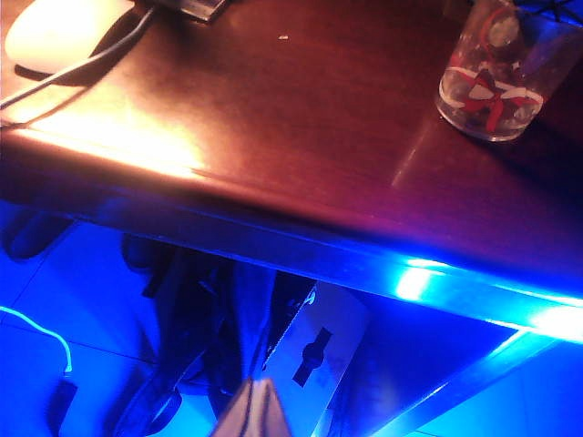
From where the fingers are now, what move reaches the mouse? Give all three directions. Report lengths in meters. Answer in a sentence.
Relative to the jaws and in their own frame, the mouse is 0.161 m left, 0.053 m up and 0.247 m forward.
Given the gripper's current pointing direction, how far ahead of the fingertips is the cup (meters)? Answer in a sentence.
Projected onto the approach axis, the distance from the fingertips to the cup comes to 0.213 m.
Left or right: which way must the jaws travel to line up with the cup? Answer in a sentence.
The side of the gripper that the cup is on is the right.
